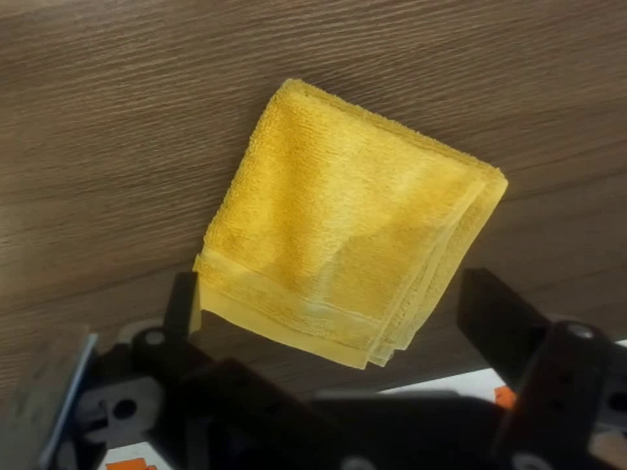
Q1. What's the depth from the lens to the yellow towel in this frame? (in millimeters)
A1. 338 mm

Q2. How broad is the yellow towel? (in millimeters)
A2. 179 mm

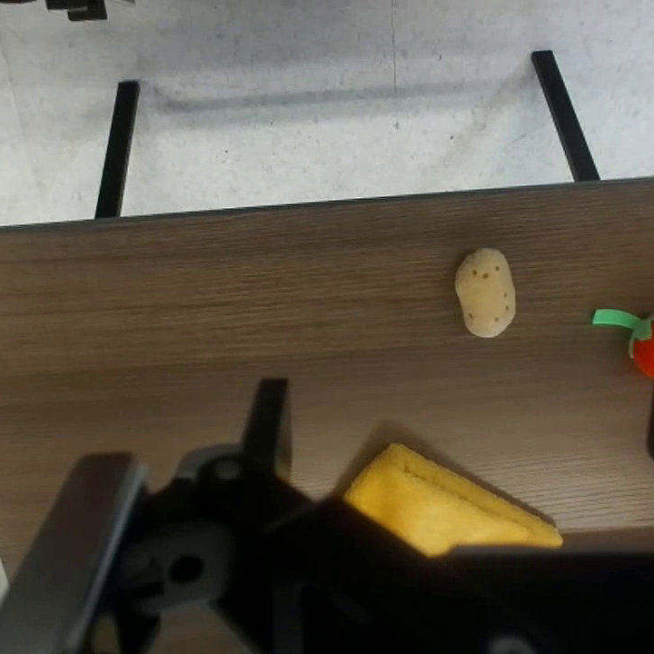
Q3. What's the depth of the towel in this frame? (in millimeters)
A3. 516 mm

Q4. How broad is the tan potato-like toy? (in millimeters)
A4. 38 mm

